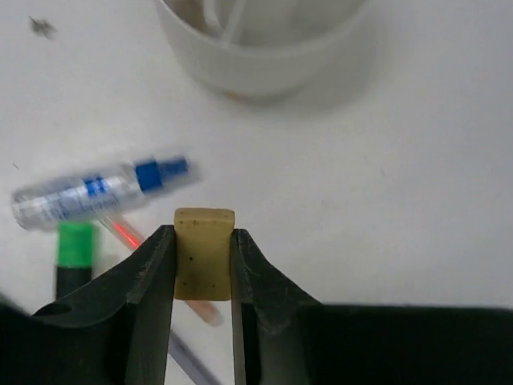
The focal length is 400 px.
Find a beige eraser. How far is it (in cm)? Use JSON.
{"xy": [204, 265], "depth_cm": 14.4}
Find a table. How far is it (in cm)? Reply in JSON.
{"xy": [422, 195], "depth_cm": 30.6}
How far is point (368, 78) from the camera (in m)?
0.32
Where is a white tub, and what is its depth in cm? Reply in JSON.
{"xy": [261, 53], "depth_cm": 22.4}
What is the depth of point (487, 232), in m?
0.30
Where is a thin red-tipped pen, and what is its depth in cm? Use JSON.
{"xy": [125, 235], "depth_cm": 29.7}
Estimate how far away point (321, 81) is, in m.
0.32
